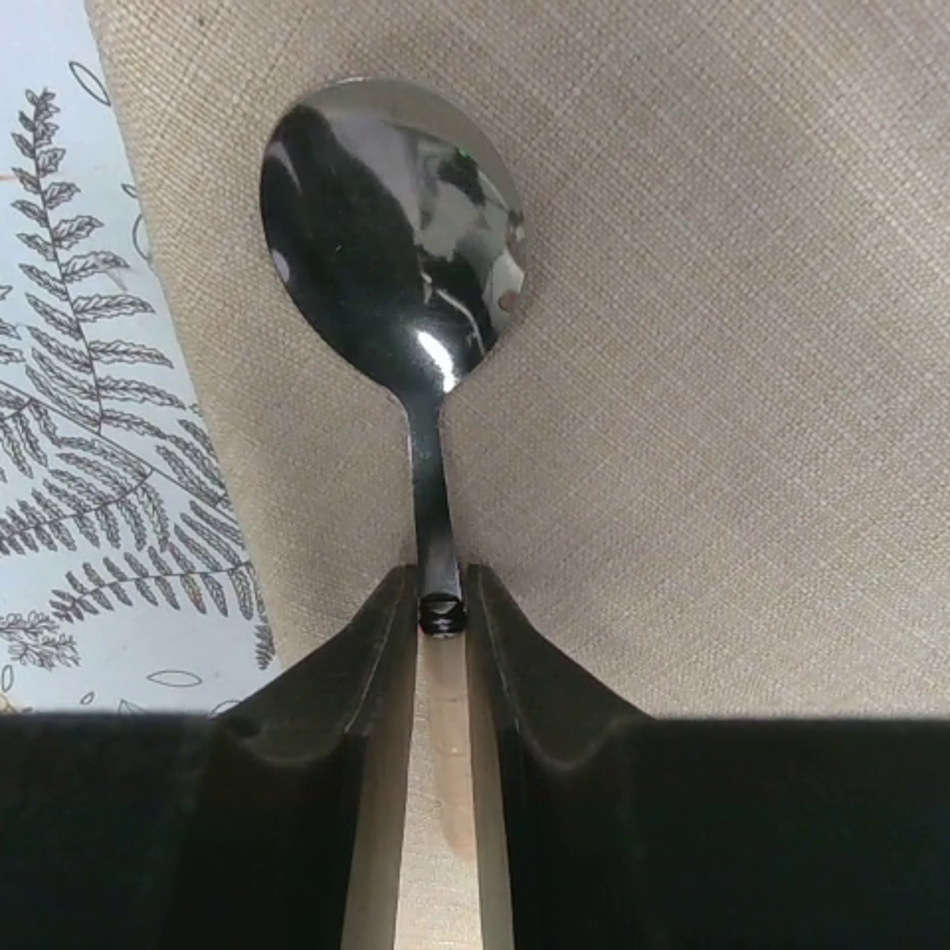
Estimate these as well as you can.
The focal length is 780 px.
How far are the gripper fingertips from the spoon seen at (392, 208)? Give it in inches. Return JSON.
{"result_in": 2.8}
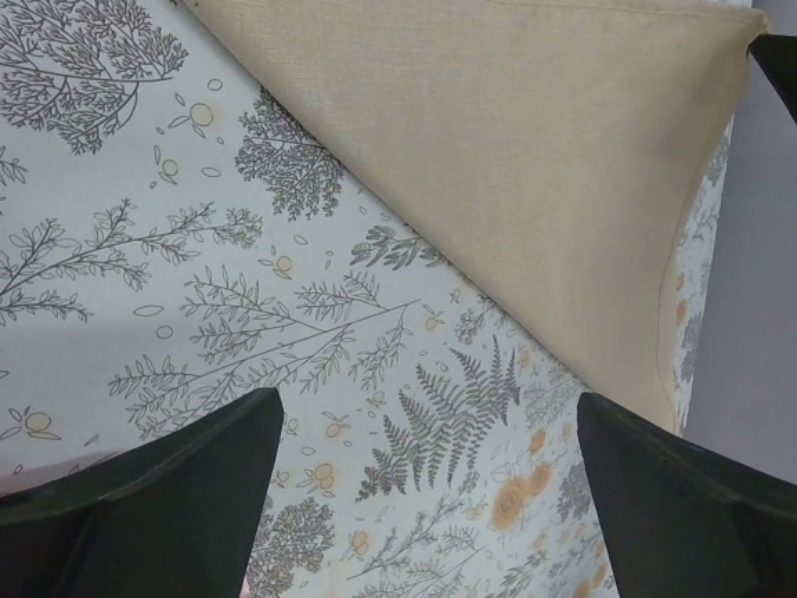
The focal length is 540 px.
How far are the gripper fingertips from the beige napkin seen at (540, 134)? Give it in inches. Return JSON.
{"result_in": 11.0}
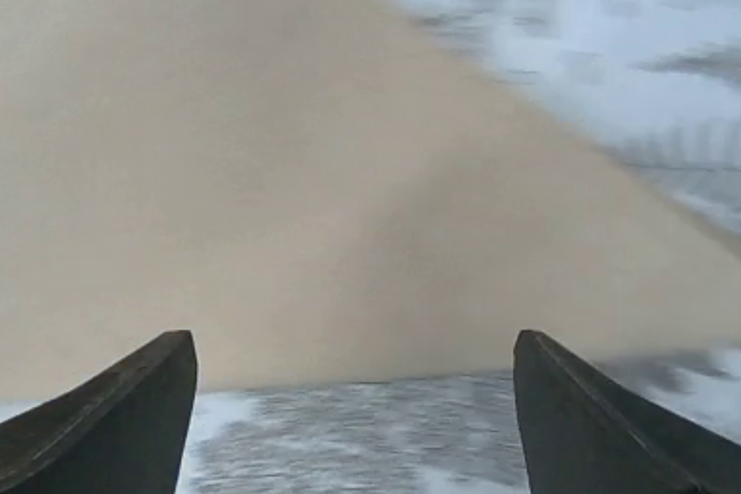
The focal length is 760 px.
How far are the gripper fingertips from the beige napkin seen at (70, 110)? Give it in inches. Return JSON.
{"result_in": 6.1}
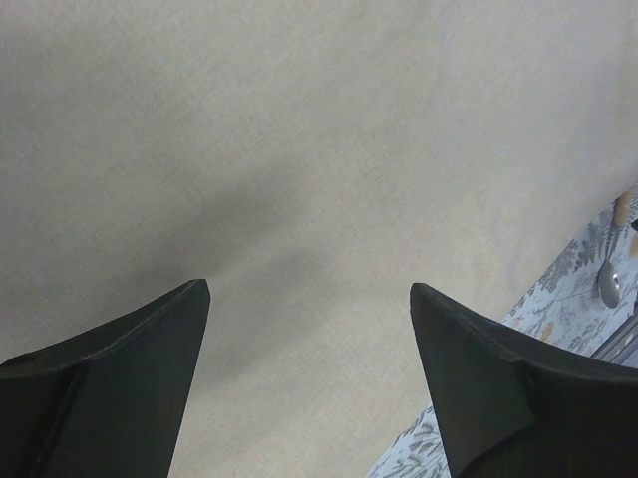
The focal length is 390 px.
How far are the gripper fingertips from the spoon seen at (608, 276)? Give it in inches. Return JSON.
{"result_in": 16.3}
